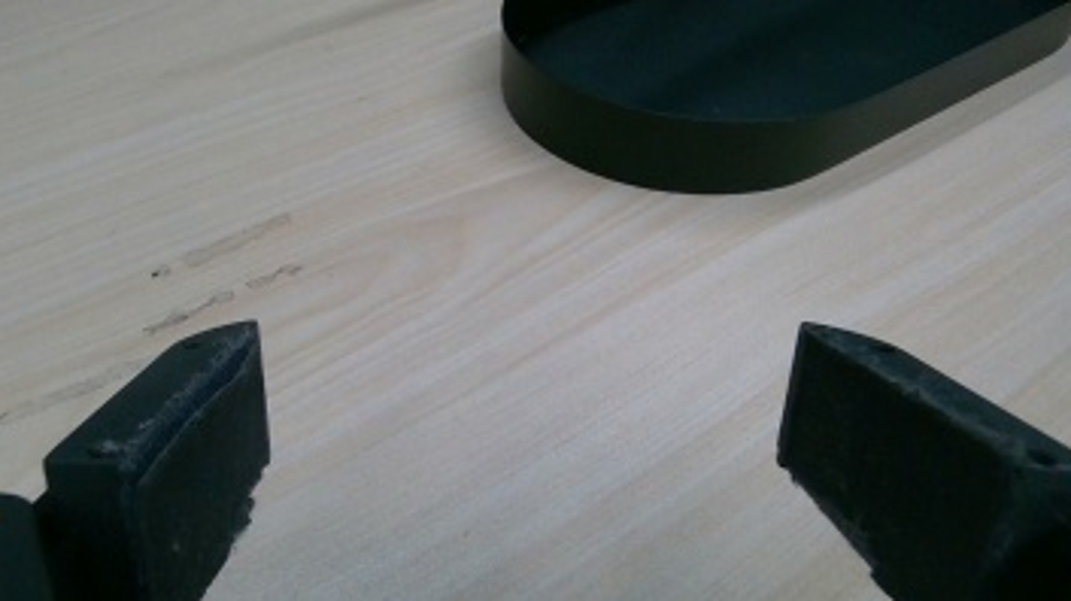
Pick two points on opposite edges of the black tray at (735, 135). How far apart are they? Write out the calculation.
Actual size ~ 21.9 cm
Edges: (502, 72), (1011, 72)
Size in pixels = 1011 - 502 = 509 px
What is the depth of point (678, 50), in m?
0.304
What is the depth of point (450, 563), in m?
0.163
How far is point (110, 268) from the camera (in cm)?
23.3
